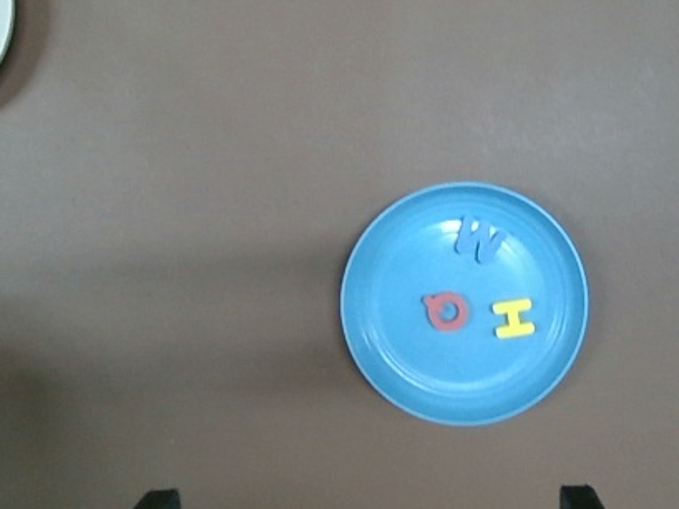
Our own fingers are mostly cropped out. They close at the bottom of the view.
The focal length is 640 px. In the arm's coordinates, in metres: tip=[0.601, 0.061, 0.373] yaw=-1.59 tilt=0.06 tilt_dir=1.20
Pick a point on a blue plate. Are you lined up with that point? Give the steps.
Blue plate: pixel (465, 286)
Spot straight below the gripper: (424, 292)
Error right in the image ≈ 0.035 m
Error up in the image ≈ 0.006 m
Image right, in the arm's axes = (cos(yaw), sin(yaw)) = (cos(-1.59), sin(-1.59)) = (-0.019, -1.000)
Image up, in the arm's axes = (-sin(yaw), cos(yaw)) = (1.000, -0.019)
Move = error right · image right + error up · image up = 0.035 · (-0.019, -1.000) + 0.006 · (1.000, -0.019) = (0.005, -0.035) m
Goal = tip + move = (0.601, 0.061) + (0.005, -0.035) = (0.606, 0.026) m
Length of the move = √(0.005² + (-0.035)²) = 0.035 m
Lined up (within 0.02 m)? 0.035 ≥ 0.02, so no
